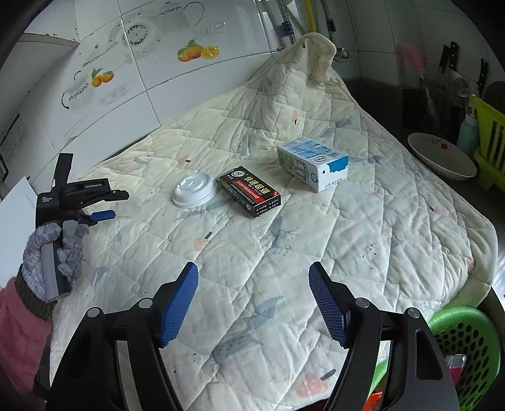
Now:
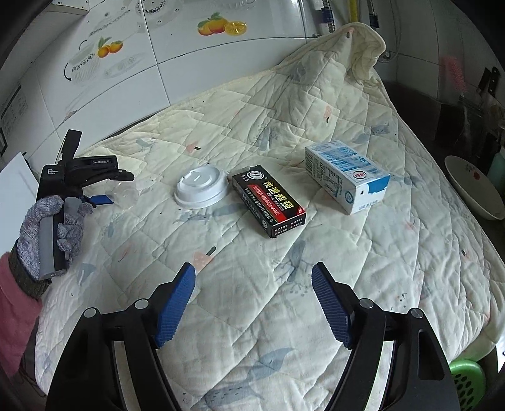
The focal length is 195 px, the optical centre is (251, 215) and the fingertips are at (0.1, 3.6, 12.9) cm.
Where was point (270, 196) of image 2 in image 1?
[250, 186]
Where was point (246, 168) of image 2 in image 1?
[230, 170]
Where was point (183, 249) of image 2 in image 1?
[185, 238]
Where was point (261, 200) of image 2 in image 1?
[244, 190]
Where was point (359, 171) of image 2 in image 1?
[320, 156]
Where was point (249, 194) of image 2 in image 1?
[234, 187]
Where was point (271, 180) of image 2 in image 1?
[251, 175]
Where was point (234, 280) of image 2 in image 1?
[228, 252]
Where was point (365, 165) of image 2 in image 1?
[326, 151]
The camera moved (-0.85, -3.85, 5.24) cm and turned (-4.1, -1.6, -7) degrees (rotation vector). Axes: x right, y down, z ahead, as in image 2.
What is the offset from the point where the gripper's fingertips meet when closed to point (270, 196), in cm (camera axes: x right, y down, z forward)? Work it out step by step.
Same point in image 1: (250, 186)
Lens distortion: small
With the camera's turn undone = (250, 186) rotated by (4.1, 1.6, 7) degrees = (260, 172)
Shift in y = 172 - 196 = -24 px
Pixels from centre = 172 - 215 = -43 px
Depth = (focal length * move down - pixels from centre * move ahead) / shift = (195 * (-3.85) - (-43) * 5.24) / (-24) = (-750.75 - (-225.32)) / (-24) = -525.43 / (-24) = 21.9 cm
Right of the camera = (x - centre x) * depth / focal length = (270 - 251) * 21.9 / 195 = 2.1 cm
Down from the camera = (y - centre y) * depth / focal length = (196 - 215) * 21.9 / 195 = -2.1 cm
Offset = (right, down, depth) - fingertips = (2.1, -2.1, 21.9) - (0.1, 3.6, 12.9) = (2.0, -5.7, 9.0) cm
Between the fingers? no
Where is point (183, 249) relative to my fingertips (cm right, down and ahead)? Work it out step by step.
Same point in image 1: (185, 238)
Lens distortion: small
With the camera's turn undone = (185, 238) rotated by (4.1, 1.6, 7) degrees = (190, 216)
Shift in y = 216 - 249 = -33 px
Pixels from centre = 216 - 215 = 1 px
Depth = (focal length * move down - pixels from centre * move ahead) / shift = (195 * (-3.85) - 1 * 5.24) / (-33) = (-750.75 - 5.24) / (-33) = -755.99 / (-33) = 22.9 cm
Right of the camera ~ -8.5 cm
Down from the camera ~ 4.2 cm
Offset = (right, down, depth) - fingertips = (-8.5, 4.2, 22.9) - (0.1, 3.6, 12.9) = (-8.6, 0.6, 10.0) cm
Between the fingers? no
